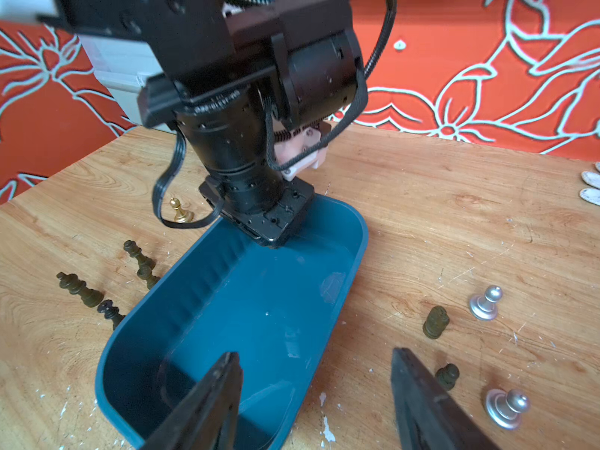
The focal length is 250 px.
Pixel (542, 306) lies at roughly 25 cm from the camera.
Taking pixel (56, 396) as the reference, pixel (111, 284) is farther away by 8 cm.
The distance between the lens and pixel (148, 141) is 61 cm.
